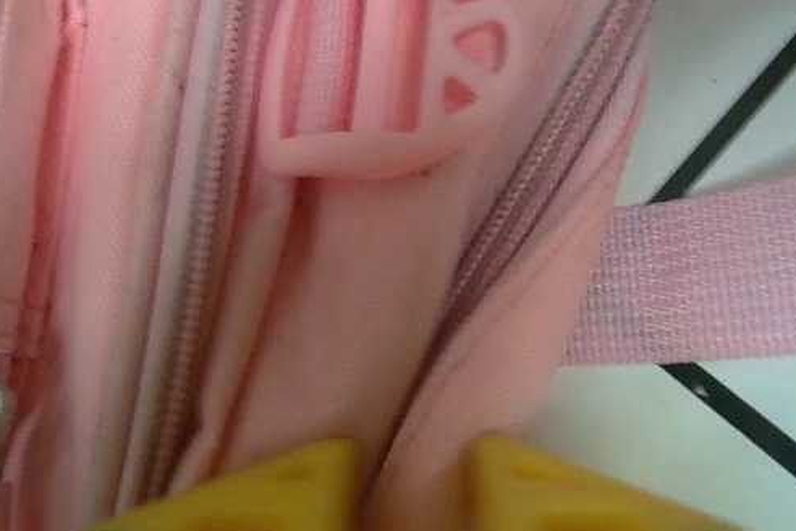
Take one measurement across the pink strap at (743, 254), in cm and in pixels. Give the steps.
Real size ≈ 2.6 cm
Edges: (740, 189), (750, 356)
Apparent size = √((750 − 740)² + (356 − 189)²) = 167 px
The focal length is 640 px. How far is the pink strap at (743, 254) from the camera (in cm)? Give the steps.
Distance = focal length × real size ÷ apparent size = 640 × 2.6 ÷ 167 = 10.0 cm
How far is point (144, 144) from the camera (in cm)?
9.0
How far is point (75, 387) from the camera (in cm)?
8.6
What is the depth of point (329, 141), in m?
0.09
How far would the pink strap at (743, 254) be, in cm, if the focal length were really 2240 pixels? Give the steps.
Distance = focal length × real size ÷ apparent size = 2240 × 2.6 ÷ 167 = 34.9 cm
